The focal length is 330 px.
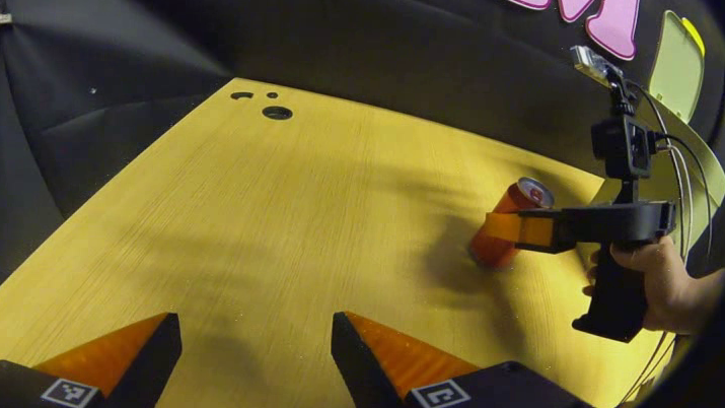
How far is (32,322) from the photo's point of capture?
0.148 m

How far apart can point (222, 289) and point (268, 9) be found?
505mm

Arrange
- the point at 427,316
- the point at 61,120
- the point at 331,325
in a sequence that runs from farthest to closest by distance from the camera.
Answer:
the point at 61,120 > the point at 427,316 > the point at 331,325

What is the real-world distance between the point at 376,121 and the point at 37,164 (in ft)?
2.339

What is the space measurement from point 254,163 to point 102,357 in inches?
14.57

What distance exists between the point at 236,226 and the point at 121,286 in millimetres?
141

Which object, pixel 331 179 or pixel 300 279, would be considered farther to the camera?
pixel 331 179

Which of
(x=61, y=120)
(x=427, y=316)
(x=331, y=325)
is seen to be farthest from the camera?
(x=61, y=120)

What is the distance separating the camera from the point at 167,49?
477 millimetres

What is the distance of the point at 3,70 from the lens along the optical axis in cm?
24.6

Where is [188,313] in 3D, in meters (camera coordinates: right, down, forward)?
(-0.137, 0.109, 0.230)

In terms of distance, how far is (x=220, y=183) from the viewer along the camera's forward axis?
36.9 cm

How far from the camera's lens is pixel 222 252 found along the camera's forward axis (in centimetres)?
29.3

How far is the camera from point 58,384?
0.049 metres

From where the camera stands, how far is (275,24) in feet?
1.566

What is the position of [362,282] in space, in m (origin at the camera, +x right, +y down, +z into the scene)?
(0.004, 0.088, 0.319)

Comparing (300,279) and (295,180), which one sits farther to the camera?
(295,180)

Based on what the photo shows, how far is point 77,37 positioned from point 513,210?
2.489ft

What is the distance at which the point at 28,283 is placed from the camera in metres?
0.168

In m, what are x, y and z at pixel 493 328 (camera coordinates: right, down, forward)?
(0.157, 0.152, 0.318)

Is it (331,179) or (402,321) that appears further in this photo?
(331,179)

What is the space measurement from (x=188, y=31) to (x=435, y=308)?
2.130 feet

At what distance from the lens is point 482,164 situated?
0.597 meters
